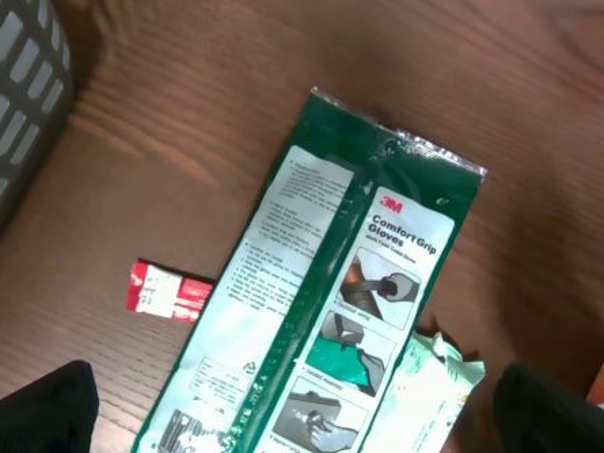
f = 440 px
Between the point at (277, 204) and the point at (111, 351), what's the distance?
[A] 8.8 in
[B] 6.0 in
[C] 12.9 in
B

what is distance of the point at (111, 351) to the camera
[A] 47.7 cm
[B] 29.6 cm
B

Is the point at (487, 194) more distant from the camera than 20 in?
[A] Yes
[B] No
B

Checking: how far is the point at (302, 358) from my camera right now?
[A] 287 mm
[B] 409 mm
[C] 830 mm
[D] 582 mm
A

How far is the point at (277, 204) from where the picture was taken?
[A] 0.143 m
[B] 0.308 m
B

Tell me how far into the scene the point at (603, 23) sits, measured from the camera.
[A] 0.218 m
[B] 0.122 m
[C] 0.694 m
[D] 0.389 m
D

